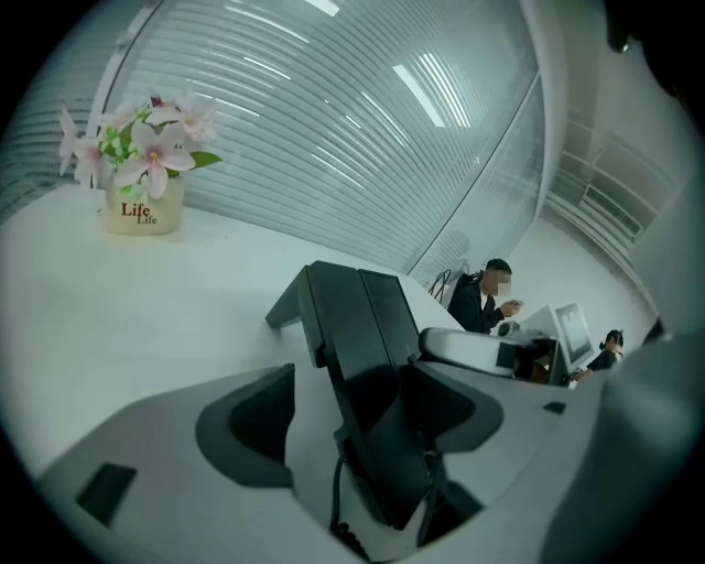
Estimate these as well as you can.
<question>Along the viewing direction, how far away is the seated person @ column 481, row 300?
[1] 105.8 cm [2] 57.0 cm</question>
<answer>1</answer>
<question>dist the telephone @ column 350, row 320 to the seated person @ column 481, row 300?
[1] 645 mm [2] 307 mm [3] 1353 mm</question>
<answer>3</answer>
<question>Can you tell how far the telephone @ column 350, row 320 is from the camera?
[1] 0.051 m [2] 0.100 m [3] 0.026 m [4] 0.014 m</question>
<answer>2</answer>
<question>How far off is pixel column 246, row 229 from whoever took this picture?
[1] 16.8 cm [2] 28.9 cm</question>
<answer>2</answer>
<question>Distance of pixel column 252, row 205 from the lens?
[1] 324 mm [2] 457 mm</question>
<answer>1</answer>
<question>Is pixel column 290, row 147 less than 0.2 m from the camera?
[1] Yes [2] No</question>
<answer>2</answer>
